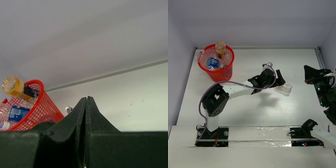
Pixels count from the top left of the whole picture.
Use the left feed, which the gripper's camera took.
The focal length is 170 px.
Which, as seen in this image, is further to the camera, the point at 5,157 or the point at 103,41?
the point at 103,41

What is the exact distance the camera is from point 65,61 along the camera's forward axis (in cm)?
90.5

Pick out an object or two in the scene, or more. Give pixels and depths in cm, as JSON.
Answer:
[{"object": "orange-topped bottle", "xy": [14, 86], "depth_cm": 58.9}, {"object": "bin", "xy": [42, 110], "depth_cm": 63.4}]

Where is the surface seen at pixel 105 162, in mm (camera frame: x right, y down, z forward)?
(4, 14, 31)

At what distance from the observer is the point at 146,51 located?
73.7cm

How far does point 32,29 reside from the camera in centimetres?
79.4

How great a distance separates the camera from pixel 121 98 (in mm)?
697

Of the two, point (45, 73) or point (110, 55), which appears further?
point (45, 73)

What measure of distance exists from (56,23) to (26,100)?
0.349 meters

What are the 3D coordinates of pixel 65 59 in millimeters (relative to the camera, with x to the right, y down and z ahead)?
(-98, -126, 894)

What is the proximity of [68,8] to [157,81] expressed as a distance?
1.492ft

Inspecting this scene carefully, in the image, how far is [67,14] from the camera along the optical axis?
0.693m

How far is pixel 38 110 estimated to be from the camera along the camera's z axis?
61.2 cm

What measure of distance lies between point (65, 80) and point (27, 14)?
428mm

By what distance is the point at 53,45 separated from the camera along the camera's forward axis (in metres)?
0.839

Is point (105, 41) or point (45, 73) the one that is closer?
point (105, 41)

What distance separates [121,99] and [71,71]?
0.367 metres

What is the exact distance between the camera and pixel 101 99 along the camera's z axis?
75.5cm
